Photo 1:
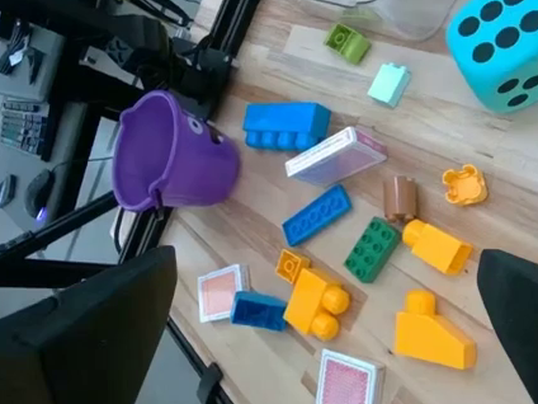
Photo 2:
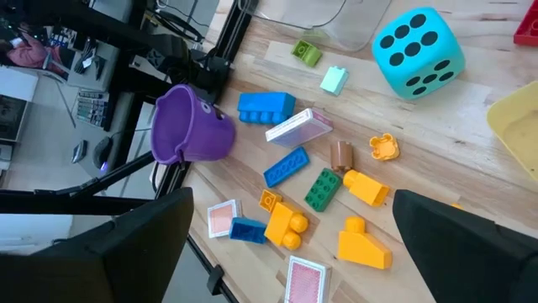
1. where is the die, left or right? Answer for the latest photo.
right
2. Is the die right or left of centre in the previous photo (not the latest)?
right
